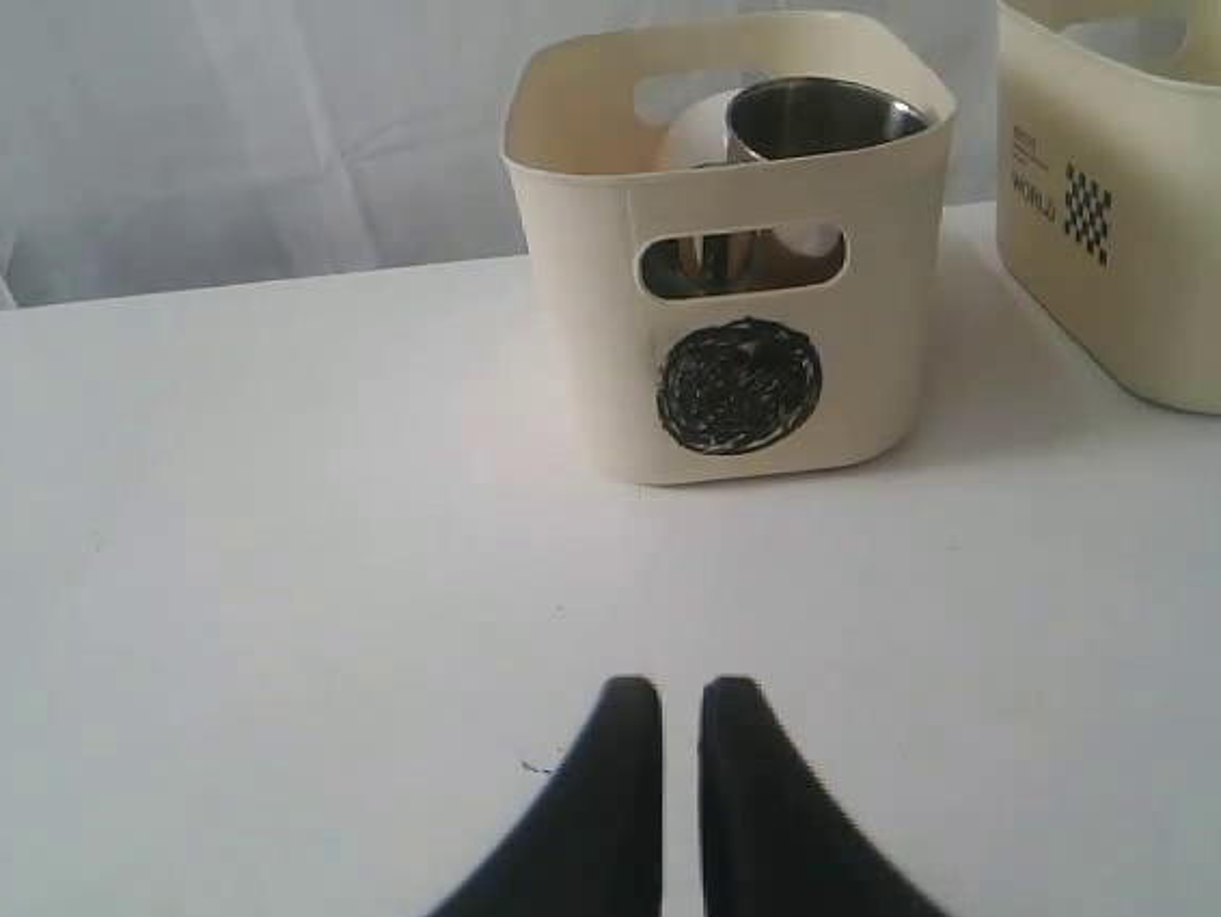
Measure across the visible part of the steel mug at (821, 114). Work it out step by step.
Actual size ≈ 7.7 cm
Opposite edges: (728, 125), (908, 105)
Apparent size = √((908 − 728)² + (125 − 105)²) = 181 px
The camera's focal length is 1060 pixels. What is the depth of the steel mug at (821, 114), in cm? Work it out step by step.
Distance = focal length × actual size ÷ apparent size = 1060 × 7.7 ÷ 181 = 45.1 cm
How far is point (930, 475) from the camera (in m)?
0.464
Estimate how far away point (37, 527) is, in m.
0.501
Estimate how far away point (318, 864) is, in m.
0.334
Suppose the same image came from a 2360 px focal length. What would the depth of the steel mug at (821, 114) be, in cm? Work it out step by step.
Distance = focal length × actual size ÷ apparent size = 2360 × 7.7 ÷ 181 = 100.4 cm
